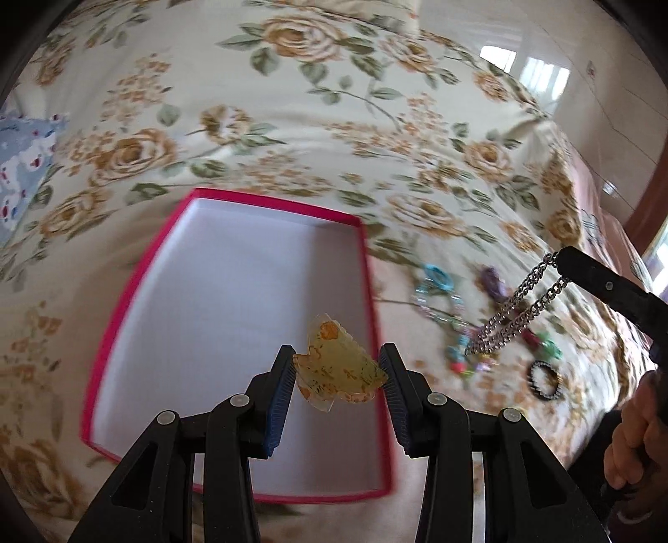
required jaw opening for the yellow-orange butterfly hair clip at (338,370) (centimeters): 3.4
the yellow-orange butterfly hair clip at (338,370) ↔ the floral bedspread at (292,105) distance (centimeters): 50.2
the pink box at (368,267) compared to the yellow-orange butterfly hair clip at (338,370), nearer: yellow-orange butterfly hair clip
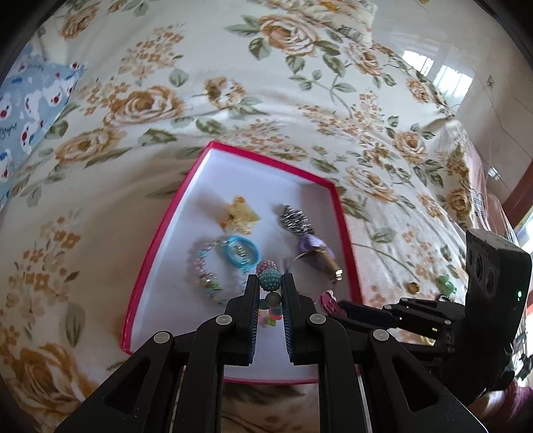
required jaw opening for the yellow clip at (238,216) (centimeters): 4.0
the pink-rimmed white box at (187,213) ↔ the yellow clip at (238,216) distance (centimeters): 6.1
